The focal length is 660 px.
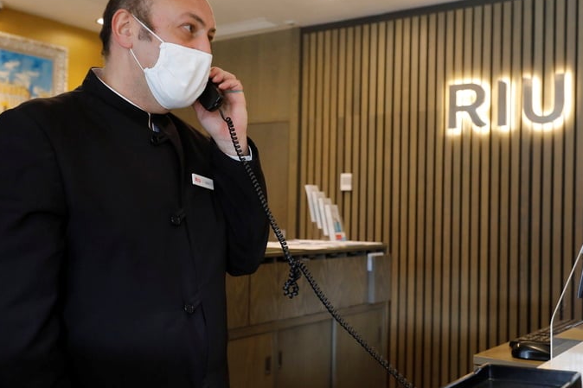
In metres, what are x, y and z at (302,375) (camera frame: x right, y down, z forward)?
(0.06, 0.96, 3.47)

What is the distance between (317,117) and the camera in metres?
6.47

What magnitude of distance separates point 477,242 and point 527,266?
450 mm

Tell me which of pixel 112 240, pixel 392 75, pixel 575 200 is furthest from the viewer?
pixel 392 75

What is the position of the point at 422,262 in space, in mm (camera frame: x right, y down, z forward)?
(1142, 597, 5770)

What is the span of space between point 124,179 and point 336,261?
225 cm

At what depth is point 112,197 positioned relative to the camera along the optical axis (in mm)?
1605

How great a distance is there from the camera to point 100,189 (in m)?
1.59

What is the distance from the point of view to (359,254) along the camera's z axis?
13.5 feet

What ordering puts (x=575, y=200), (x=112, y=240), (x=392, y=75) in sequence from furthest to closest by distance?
(x=392, y=75) > (x=575, y=200) > (x=112, y=240)

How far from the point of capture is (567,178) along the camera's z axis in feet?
16.8

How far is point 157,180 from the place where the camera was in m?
1.71

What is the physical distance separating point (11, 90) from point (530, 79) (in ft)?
15.0

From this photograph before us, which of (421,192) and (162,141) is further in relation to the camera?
(421,192)

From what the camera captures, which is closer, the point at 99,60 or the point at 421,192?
the point at 421,192

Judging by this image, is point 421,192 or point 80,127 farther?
point 421,192

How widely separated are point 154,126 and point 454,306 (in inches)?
170

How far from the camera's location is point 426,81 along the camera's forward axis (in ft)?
19.1

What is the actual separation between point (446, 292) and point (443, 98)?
5.46ft

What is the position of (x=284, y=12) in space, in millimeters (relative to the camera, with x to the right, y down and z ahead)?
(-68, -1644, 6074)

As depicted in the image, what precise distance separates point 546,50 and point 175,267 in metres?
4.45

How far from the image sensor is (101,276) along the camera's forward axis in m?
1.57

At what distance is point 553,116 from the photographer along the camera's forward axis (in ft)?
17.0
